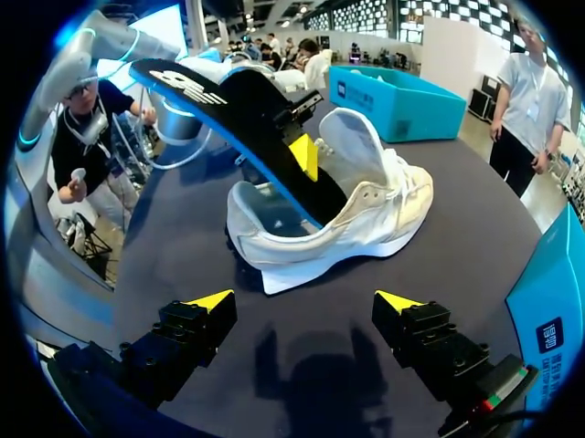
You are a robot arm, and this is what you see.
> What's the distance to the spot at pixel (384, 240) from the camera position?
roughly 8.3in
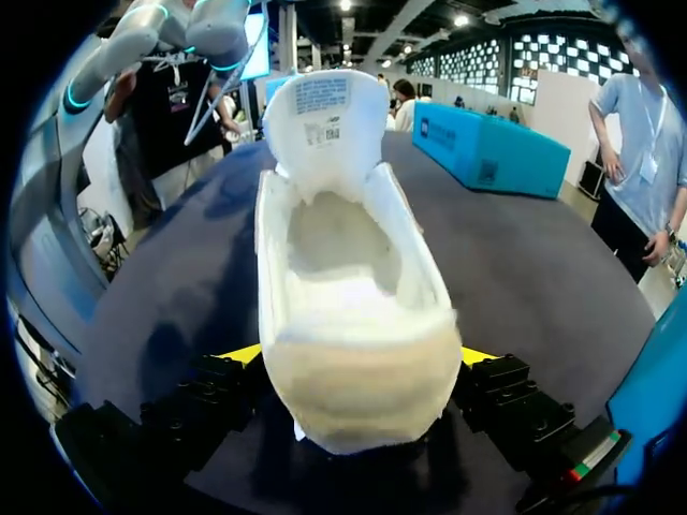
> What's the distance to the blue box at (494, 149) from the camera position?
roughly 12.4in
